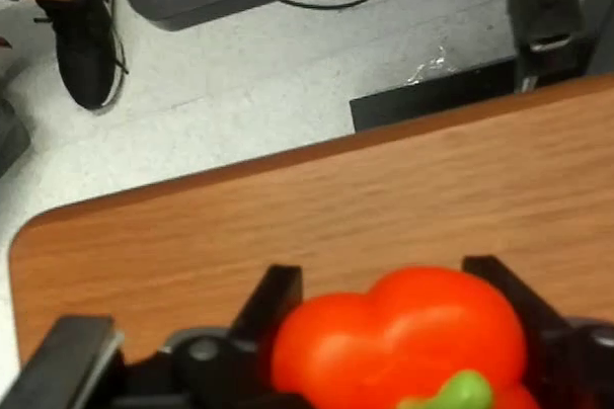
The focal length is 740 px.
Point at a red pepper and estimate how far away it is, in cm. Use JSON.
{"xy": [406, 346], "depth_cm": 12.4}
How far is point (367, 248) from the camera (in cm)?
22.3
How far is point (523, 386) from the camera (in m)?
0.13
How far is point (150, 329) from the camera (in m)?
0.24
